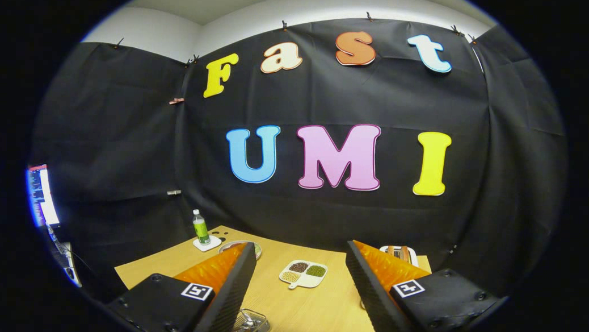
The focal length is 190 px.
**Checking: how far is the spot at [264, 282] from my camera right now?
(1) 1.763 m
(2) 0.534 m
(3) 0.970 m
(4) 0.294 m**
2

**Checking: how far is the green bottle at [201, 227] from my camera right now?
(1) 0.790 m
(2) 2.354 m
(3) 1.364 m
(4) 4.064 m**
1

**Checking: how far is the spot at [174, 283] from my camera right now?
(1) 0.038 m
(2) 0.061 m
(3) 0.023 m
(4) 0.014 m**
2

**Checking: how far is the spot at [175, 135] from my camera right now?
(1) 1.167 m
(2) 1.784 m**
1

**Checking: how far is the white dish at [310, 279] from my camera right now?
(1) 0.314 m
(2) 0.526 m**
2

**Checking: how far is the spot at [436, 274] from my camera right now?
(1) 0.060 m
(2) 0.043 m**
1

